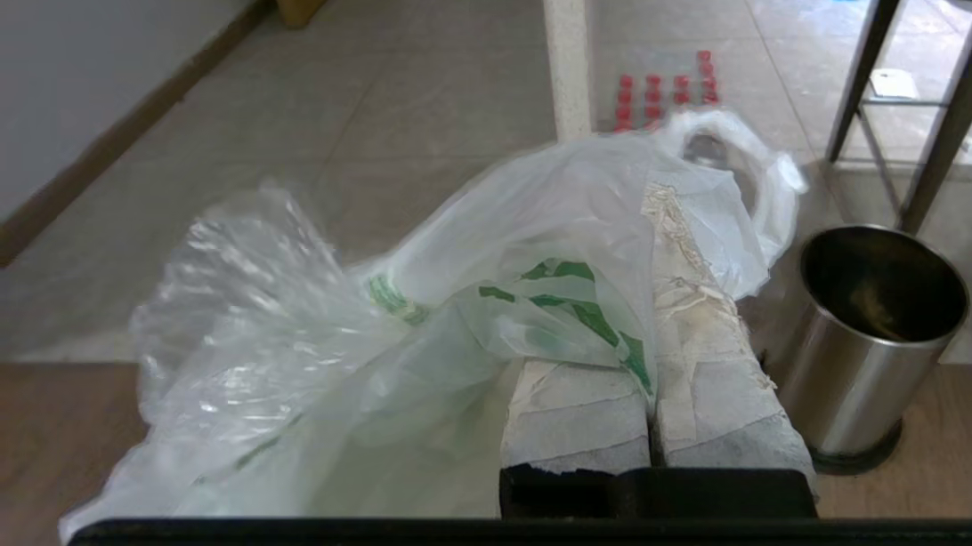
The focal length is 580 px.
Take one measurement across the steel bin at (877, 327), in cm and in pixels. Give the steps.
Real size ≈ 35.6 cm
Edges: (855, 474), (893, 231)
Size in pixels = sqrt((893 - 855)^2 + (474 - 231)^2) = 246 px
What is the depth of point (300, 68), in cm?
188.3
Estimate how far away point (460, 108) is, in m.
1.638
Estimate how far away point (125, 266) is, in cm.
123.2
